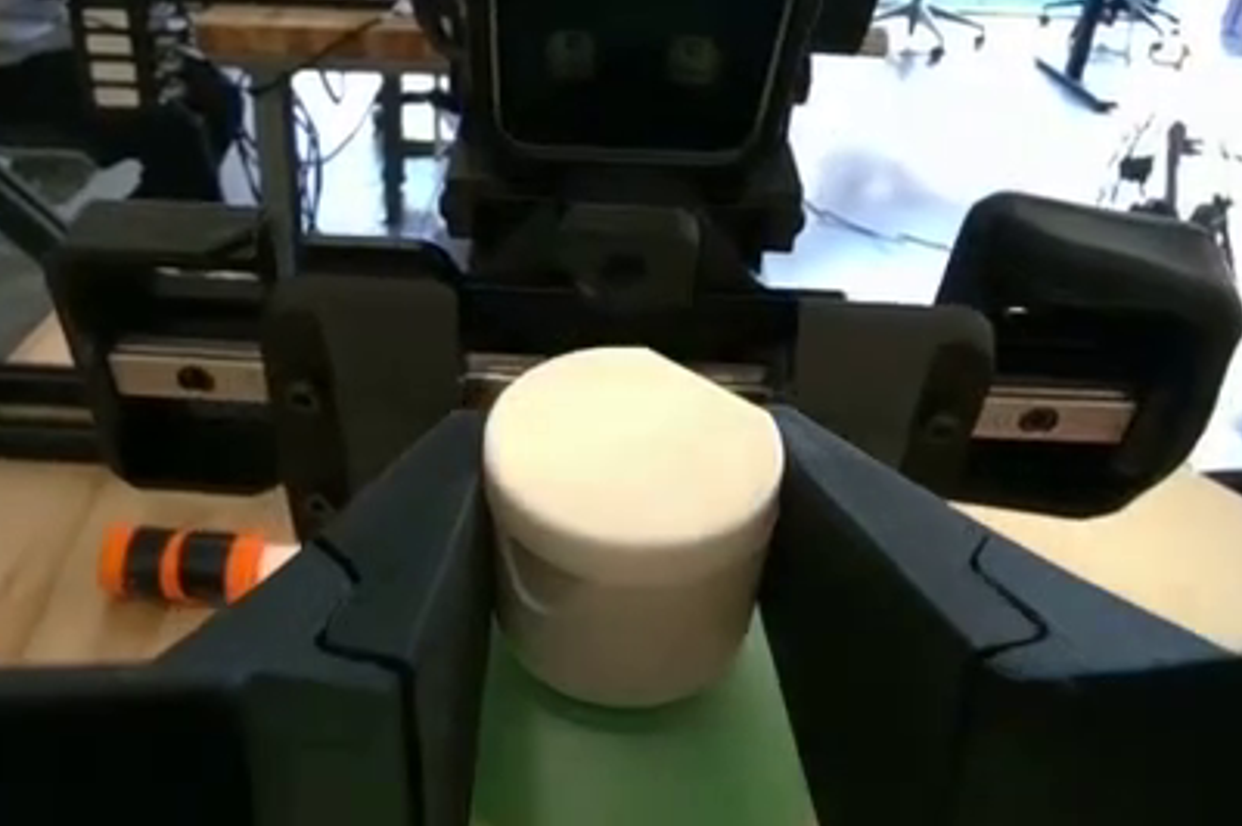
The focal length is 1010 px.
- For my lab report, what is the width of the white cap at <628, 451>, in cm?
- Just about 2.7 centimeters.
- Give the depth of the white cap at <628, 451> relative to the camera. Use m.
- It's about 0.089 meters away.
